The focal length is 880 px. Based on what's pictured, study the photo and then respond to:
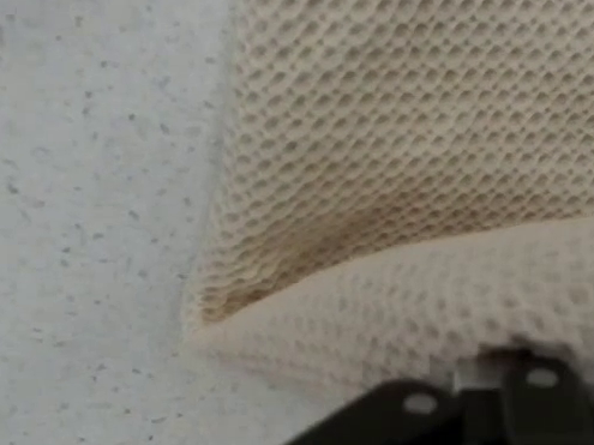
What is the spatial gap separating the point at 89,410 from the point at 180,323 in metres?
0.047

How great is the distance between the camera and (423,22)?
213 mm

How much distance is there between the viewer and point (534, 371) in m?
0.129

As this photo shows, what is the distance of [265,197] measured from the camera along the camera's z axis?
0.760 feet

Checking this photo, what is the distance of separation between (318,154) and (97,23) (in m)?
0.063

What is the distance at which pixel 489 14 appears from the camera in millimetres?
216

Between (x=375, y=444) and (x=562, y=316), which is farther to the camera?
(x=562, y=316)

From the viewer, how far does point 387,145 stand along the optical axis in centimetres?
22.7

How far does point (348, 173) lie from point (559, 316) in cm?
9.9

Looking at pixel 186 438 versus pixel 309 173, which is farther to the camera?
pixel 186 438

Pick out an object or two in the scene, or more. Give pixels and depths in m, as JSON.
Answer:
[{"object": "cloth", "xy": [563, 50], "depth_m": 0.221}]

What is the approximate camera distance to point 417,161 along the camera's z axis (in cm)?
23.1

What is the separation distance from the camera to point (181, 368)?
0.281 meters

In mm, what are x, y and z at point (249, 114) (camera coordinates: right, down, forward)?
(-11, -27, 220)

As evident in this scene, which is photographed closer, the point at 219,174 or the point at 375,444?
the point at 375,444

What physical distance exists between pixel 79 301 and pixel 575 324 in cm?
16.9

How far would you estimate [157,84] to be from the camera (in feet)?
0.765

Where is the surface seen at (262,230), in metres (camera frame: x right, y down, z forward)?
(-0.009, 0.002, 0.238)
